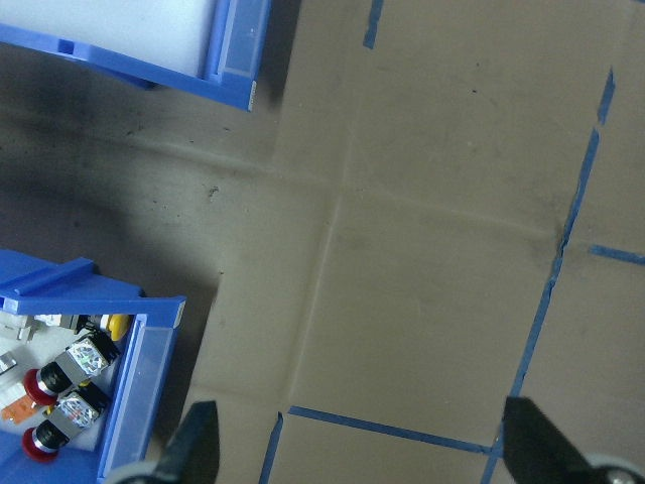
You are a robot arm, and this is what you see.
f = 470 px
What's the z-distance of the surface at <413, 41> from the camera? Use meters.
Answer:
Roughly 0.435 meters from the viewpoint.
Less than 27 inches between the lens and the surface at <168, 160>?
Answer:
Yep
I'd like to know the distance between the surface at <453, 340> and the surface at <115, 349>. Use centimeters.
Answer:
About 33.2 centimeters apart.
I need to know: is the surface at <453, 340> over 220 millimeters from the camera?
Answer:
Yep
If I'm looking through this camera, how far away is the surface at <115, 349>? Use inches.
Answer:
17.1 inches, roughly.
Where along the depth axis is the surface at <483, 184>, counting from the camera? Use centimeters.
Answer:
45.8 centimeters from the camera.
